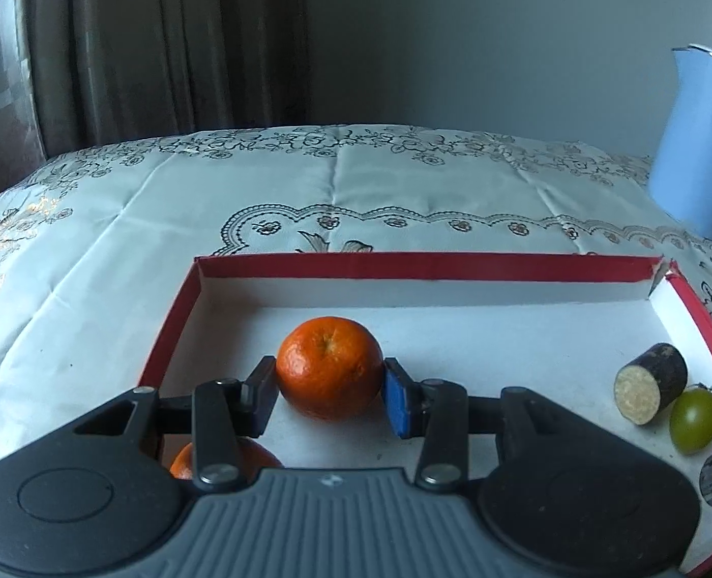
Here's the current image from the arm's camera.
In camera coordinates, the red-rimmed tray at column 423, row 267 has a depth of 0.205 meters.
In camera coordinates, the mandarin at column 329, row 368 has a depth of 0.130 meters.
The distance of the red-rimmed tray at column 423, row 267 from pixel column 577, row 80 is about 0.979 meters.
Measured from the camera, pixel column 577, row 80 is 0.782 meters away.
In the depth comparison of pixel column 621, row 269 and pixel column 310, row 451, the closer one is pixel column 310, row 451.
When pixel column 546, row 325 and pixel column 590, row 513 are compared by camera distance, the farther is pixel column 546, row 325.
